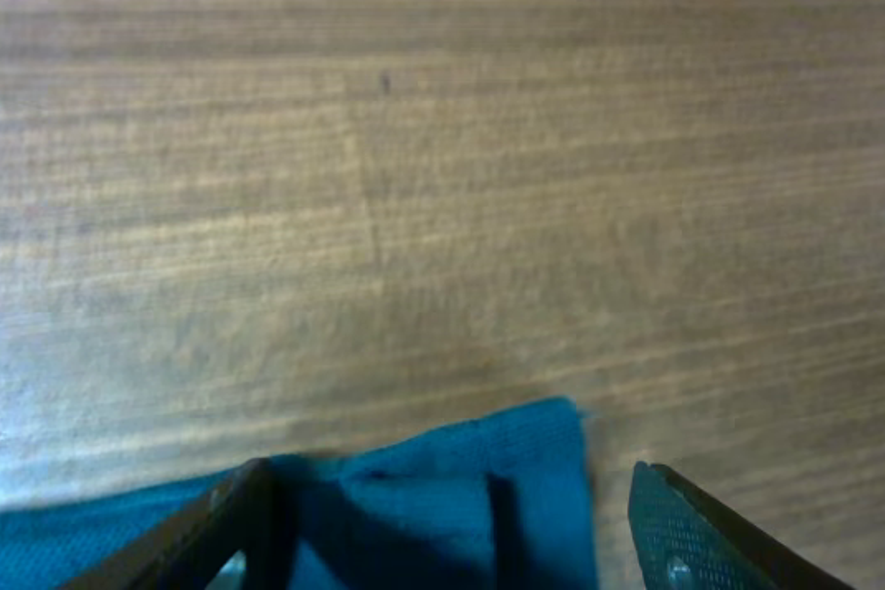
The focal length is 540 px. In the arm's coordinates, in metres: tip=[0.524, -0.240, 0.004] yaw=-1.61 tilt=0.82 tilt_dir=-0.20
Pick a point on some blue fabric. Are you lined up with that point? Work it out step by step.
Blue fabric: at (454, 509)
Where the gripper would land, going straight down: (455, 488)
Error right in the picture ≈ 0.000 m
Error up in the picture ≈ -0.004 m
Picture right, in the arm's axes = (cos(yaw), sin(yaw)) = (cos(-1.61), sin(-1.61)) = (-0.039, -0.999)
Picture up, in the arm's axes = (-sin(yaw), cos(yaw)) = (0.999, -0.039)
Move = error right × picture right + error up × picture up = 0.000 × (-0.039, -0.999) + (-0.004) × (0.999, -0.039) = (-0.004, 0.000) m
New position = tip + move = (0.524, -0.240) + (-0.004, 0.000) = (0.520, -0.240) m
Distance to move = √((-0.004)² + 0.000²) = 0.004 m
Lined up (within 0.02 m)? 0.004 < 0.02, so yes
